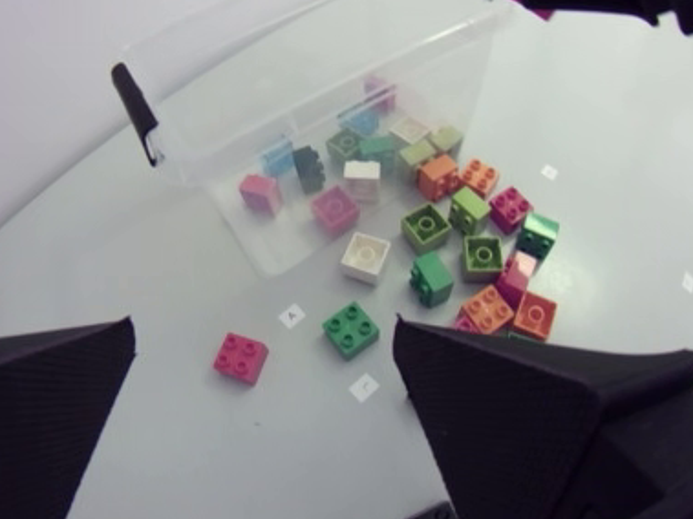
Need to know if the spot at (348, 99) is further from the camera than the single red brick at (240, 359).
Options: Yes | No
No

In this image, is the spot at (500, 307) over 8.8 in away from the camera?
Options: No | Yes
Yes

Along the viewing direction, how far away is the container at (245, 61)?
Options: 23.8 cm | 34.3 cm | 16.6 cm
34.3 cm

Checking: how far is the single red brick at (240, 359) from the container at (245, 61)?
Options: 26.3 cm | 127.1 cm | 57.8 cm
26.3 cm

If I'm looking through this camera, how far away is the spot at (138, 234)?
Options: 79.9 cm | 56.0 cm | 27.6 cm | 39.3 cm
39.3 cm

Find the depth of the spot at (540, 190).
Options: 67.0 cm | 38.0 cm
38.0 cm

